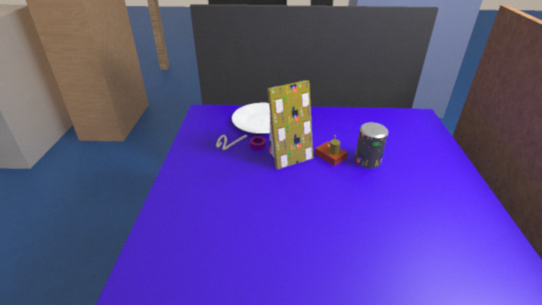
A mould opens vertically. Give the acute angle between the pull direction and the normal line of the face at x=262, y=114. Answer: roughly 3 degrees
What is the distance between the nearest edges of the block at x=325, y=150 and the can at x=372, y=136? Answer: roughly 0.021m
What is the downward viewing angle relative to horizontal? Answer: roughly 36 degrees
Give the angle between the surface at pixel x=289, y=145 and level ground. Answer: roughly 77 degrees
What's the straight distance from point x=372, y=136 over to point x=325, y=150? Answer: roughly 0.146m
